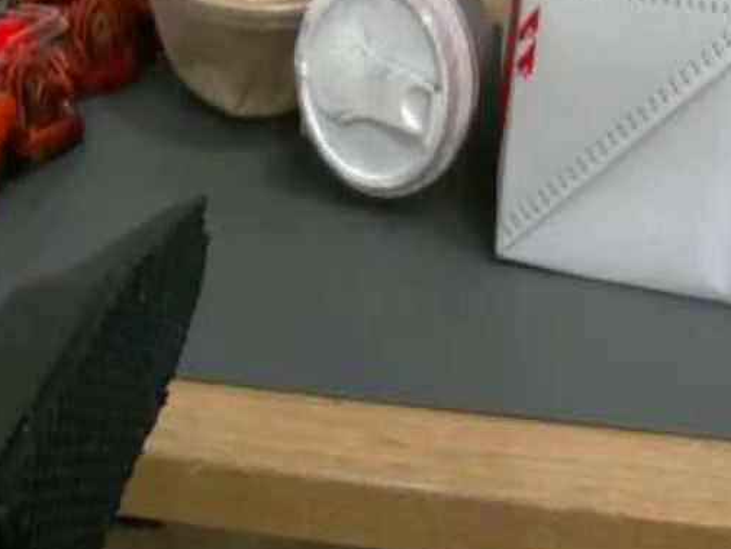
Question: Can you see whether the spot at <695, 89> or the spot at <73, 42> is farther from the camera? Format: JSON
Answer: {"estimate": "spot at <73, 42>"}

Question: the camera and the spot at <627, 151> less than 40 cm apart? Format: JSON
Answer: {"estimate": true}

Question: What's the depth to the spot at <646, 201>? (Unit: centimetres) Format: JSON
Answer: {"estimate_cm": 29.3}

Question: Depth of the spot at <680, 214> from the viewer? (Unit: centimetres) Format: JSON
Answer: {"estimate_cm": 29.1}

Question: Depth of the spot at <360, 504> from the viewer? (Unit: centimetres) Format: JSON
Answer: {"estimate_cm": 22.6}

Question: If you stretched a string from the spot at <723, 89> straight to the spot at <627, 151>, how long would it be? (Unit: centimetres) Format: JSON
Answer: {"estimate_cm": 4.2}

Question: Tell me the distance from the viewpoint to the spot at <723, 89>. (Unit: centimetres) Format: JSON
Answer: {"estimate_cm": 26.9}

